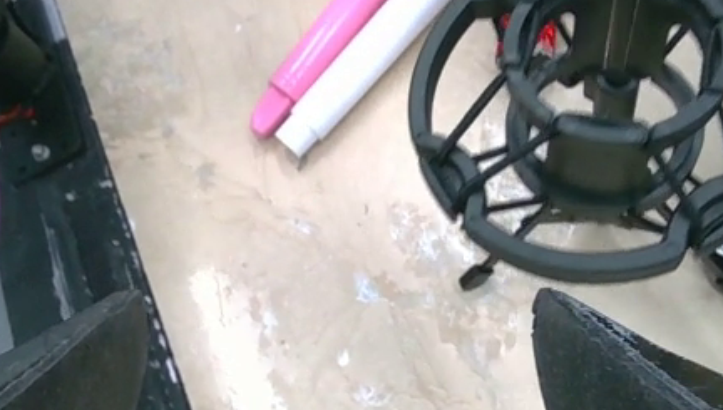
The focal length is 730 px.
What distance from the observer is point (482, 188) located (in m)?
0.18

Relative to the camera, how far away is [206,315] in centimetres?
50.6

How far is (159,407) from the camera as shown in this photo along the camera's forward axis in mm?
482

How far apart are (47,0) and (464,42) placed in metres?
0.40

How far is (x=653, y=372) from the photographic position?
9.9 centimetres

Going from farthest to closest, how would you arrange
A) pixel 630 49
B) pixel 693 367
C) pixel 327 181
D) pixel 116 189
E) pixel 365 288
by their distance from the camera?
pixel 116 189
pixel 327 181
pixel 365 288
pixel 630 49
pixel 693 367

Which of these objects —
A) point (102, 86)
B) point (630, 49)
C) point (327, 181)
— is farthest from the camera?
point (102, 86)

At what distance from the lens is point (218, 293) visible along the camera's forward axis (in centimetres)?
51.0

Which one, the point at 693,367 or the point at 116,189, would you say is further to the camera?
the point at 116,189

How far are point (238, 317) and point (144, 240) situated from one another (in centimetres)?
10.3

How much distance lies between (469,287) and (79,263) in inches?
11.61

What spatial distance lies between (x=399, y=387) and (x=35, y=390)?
1.224ft

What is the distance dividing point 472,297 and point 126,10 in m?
0.41

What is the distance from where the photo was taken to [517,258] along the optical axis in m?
0.17

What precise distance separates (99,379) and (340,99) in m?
0.42

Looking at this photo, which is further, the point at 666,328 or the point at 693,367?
the point at 666,328

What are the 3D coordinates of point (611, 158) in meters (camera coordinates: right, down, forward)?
(0.058, -0.011, 0.170)

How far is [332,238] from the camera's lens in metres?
0.51

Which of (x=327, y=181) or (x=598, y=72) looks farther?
(x=327, y=181)

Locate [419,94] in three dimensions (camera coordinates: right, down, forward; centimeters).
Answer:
(1.5, -2.9, 19.0)

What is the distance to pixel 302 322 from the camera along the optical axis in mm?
486

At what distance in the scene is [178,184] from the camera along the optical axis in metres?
0.56

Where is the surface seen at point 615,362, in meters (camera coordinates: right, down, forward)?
(0.037, 0.023, 0.106)
